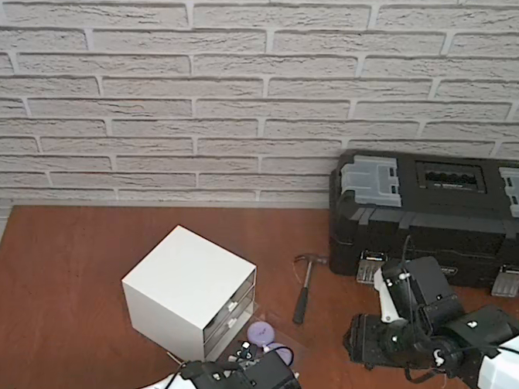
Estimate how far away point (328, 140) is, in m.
1.139
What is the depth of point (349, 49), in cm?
98.2
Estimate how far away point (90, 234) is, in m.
1.182
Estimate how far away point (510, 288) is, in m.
1.043
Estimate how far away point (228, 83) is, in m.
1.039
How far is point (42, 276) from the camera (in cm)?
110.5
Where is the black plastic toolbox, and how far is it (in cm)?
(398, 215), 98.0 cm
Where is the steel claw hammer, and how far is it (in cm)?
(310, 260), 112.0 cm
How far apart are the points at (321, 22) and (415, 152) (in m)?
0.362
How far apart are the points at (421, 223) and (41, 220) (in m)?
0.777
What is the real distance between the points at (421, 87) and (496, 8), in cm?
17.2
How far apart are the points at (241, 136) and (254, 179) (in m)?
0.115
